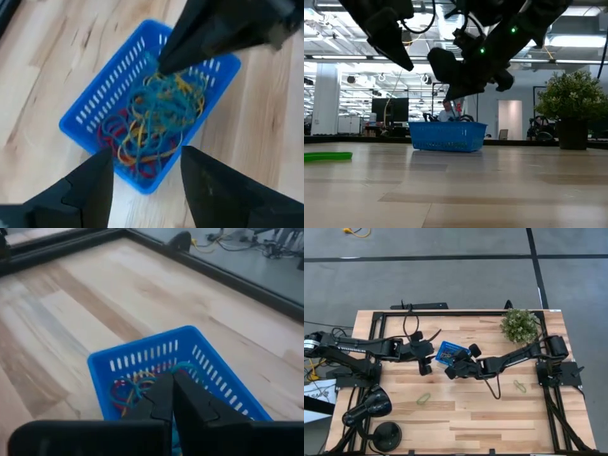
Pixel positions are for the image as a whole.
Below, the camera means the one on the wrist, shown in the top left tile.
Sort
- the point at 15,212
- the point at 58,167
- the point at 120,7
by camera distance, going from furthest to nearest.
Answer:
the point at 120,7 > the point at 58,167 > the point at 15,212

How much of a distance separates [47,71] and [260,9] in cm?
28.4

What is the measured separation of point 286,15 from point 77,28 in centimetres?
29.5

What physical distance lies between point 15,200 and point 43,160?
0.176 ft

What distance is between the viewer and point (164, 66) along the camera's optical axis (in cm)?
18.4

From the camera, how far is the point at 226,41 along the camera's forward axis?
0.561 feet

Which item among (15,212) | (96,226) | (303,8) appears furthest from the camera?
(303,8)

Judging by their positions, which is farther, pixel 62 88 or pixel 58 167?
pixel 62 88

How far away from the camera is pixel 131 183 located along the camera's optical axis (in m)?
0.213

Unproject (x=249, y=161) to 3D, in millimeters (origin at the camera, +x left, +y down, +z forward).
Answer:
(-97, 48, 267)

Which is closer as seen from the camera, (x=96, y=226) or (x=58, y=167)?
(x=96, y=226)

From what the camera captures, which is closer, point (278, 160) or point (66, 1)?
point (278, 160)

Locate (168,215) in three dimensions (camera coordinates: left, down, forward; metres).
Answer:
(-0.015, 0.100, 0.256)

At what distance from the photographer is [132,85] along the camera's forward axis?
1.004ft

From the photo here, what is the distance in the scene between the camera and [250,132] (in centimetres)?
27.9

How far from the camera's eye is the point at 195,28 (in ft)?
0.564

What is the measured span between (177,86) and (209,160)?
8.17 inches

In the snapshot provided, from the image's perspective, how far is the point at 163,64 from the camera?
185mm

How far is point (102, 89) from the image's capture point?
271 mm

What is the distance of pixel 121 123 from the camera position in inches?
11.45

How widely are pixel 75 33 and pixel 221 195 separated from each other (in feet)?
1.132

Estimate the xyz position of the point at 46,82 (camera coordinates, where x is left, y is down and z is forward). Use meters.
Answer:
(0.144, -0.044, 0.335)

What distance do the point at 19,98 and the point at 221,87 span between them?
25.8 cm
